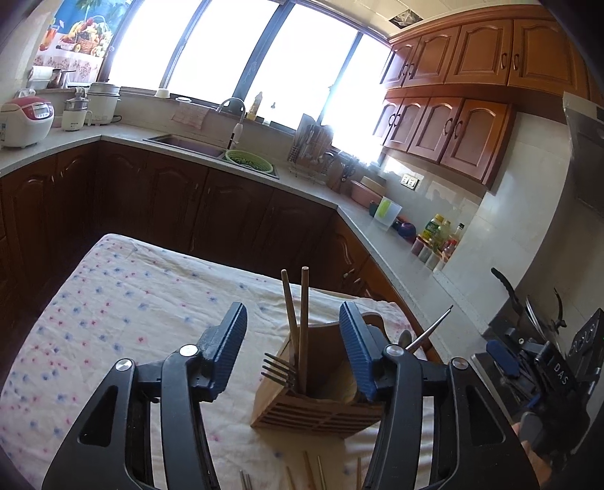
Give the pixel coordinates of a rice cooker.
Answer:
(25, 120)

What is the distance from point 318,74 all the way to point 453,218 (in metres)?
1.454

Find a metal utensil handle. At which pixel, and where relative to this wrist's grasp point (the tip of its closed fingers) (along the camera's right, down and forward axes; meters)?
[428,332], offset (0.162, 0.064, 0.095)

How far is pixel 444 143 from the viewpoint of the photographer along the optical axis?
874 millimetres

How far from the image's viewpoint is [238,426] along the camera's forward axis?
0.718 feet

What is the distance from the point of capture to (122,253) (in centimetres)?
37.4

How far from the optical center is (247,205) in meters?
1.197

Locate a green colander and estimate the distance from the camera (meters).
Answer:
(247, 159), 1.300 meters

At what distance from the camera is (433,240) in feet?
3.520

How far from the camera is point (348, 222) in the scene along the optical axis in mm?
1097

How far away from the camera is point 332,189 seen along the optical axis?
1622 mm

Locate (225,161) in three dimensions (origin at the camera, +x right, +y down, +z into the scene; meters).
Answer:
(-0.346, -0.459, 1.148)

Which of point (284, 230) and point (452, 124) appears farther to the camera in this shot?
point (284, 230)

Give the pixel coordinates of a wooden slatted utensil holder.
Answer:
(321, 407)

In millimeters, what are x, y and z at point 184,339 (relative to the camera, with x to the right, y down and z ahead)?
(-156, 135, 299)

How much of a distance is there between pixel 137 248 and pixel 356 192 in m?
1.484

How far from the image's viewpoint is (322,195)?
4.338 feet

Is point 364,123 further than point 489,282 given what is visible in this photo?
Yes

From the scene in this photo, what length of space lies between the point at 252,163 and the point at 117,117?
1.154 meters

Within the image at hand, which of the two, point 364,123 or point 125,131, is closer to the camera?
point 125,131

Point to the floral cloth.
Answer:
(124,300)

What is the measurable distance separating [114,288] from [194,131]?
145.9 centimetres

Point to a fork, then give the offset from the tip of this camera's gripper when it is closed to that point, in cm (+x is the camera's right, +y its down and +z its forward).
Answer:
[276,371], offset (-1.1, 6.3, 3.4)
